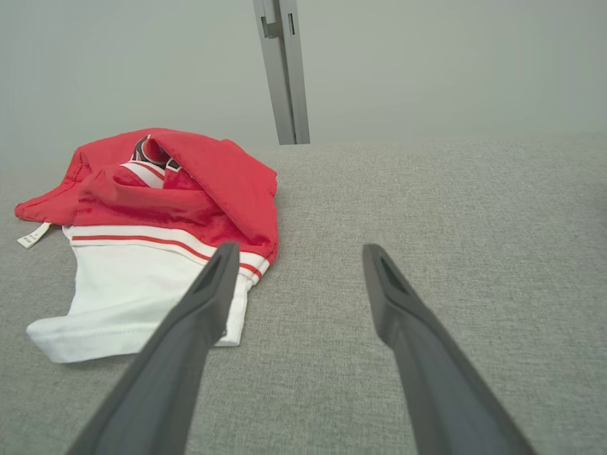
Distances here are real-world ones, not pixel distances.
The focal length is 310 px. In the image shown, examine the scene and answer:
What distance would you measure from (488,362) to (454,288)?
0.155 ft

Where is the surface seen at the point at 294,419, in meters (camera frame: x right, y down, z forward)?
(-0.005, 0.094, 0.153)

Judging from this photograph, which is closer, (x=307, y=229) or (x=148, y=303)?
(x=148, y=303)

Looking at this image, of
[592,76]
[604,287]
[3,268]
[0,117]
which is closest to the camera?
[604,287]

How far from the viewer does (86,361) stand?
0.613 ft

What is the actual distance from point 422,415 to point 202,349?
0.167 ft

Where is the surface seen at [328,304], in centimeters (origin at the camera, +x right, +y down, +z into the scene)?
(1.6, 4.9, 19.8)

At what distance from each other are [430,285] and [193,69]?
26.30 inches

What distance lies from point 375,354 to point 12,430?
0.687 ft

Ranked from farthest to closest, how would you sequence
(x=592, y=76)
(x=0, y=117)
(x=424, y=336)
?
1. (x=0, y=117)
2. (x=592, y=76)
3. (x=424, y=336)

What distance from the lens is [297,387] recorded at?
0.16 meters

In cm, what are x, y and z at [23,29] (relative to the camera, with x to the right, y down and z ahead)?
(-62.0, -44.1, 63.1)

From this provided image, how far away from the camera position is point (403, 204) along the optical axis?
0.27 meters

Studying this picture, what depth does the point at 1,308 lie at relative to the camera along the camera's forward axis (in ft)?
0.75

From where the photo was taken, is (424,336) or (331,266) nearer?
(424,336)

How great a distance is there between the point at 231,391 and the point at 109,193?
16.9 cm

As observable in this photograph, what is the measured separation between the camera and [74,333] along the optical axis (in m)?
0.18

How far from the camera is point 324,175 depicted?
0.33 m

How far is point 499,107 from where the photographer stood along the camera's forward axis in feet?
2.06

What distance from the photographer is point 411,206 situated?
0.27m

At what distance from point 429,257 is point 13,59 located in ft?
3.23

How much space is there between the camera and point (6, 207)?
36.6cm

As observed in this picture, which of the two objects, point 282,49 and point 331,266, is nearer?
point 331,266
